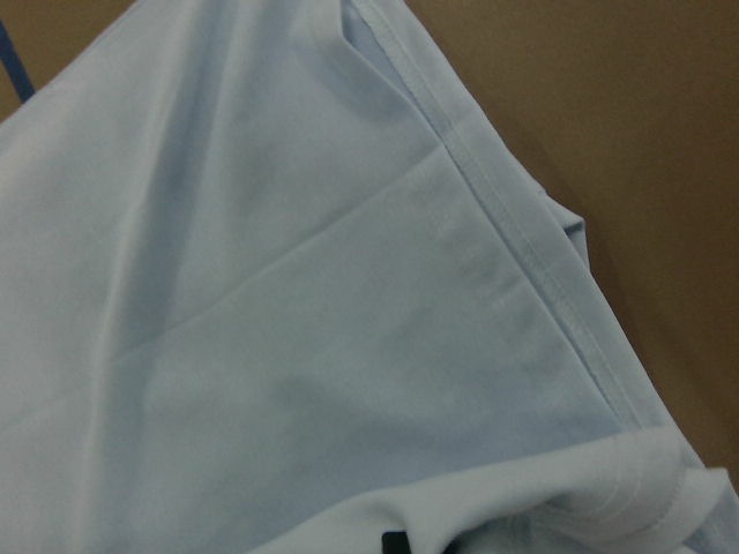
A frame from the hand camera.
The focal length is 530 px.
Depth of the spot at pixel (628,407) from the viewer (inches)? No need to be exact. about 8in
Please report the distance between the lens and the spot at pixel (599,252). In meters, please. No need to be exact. about 0.21m
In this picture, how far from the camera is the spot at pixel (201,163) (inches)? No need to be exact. about 10in
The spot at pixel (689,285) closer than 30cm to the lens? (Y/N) Y
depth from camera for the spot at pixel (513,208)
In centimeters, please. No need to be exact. about 21cm
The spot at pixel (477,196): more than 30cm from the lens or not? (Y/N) N
